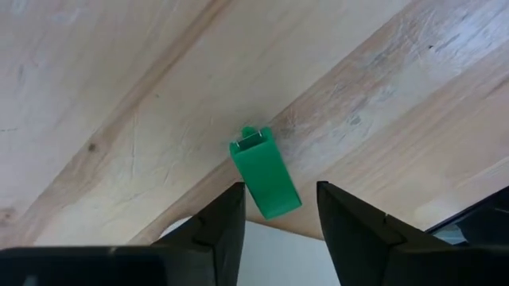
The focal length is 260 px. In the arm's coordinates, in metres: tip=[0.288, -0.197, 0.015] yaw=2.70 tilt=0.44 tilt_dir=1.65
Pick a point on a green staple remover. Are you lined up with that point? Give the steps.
Green staple remover: pixel (255, 152)
Where the gripper would land: (280, 190)
Offset right in the picture ≈ -0.009 m
Offset up in the picture ≈ 0.018 m
Picture right, in the arm's axes = (cos(yaw), sin(yaw)) = (cos(2.70), sin(2.70)) = (-0.904, 0.427)
Picture up, in the arm's axes = (-sin(yaw), cos(yaw)) = (-0.427, -0.904)
Move = offset right · picture right + offset up · picture up = -0.009 · (-0.904, 0.427) + 0.018 · (-0.427, -0.904) = (0.000, -0.020) m
New position = tip + move = (0.288, -0.197) + (0.000, -0.020) = (0.288, -0.217) m
Distance to move = √(0.000² + (-0.020)²) = 0.02000 m
Lined up (within 0.02 m)? 0.02000 ≥ 0.02, so no
